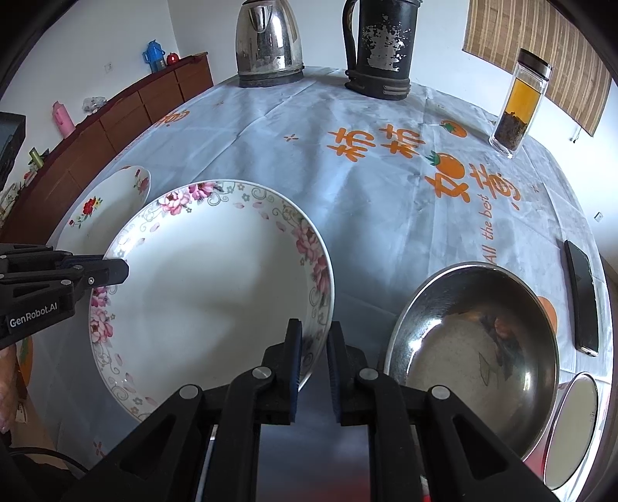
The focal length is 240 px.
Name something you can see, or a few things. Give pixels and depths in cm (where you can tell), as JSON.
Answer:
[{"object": "steel bowl", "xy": [475, 355], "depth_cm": 11.6}, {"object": "glass tea jar", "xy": [520, 104]}, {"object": "steel kettle", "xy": [269, 43]}, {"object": "phone", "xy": [581, 297]}, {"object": "dark jug", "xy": [381, 50]}, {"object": "wooden cabinet", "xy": [116, 128]}]

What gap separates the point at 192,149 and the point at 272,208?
0.768 feet

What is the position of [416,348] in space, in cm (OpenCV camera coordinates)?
(6.0, 4.7, 12.0)

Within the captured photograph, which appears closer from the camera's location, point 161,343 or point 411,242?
point 161,343

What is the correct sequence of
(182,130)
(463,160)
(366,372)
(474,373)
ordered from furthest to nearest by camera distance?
1. (182,130)
2. (463,160)
3. (474,373)
4. (366,372)

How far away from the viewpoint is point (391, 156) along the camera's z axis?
0.841 feet

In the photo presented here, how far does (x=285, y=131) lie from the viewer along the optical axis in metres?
0.291

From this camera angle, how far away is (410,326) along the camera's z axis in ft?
0.353

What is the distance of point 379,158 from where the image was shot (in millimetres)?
255

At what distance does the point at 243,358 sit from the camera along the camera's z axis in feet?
0.446

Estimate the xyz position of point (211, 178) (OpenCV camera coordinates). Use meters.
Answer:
(-0.116, -0.101, 0.245)

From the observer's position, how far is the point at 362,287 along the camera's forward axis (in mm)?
174

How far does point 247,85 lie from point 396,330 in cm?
57.8

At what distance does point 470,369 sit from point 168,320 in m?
0.210

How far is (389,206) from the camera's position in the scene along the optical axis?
0.215m

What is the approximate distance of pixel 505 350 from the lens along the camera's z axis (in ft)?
0.346

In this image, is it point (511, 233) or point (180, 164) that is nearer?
point (511, 233)

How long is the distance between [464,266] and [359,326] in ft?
0.269
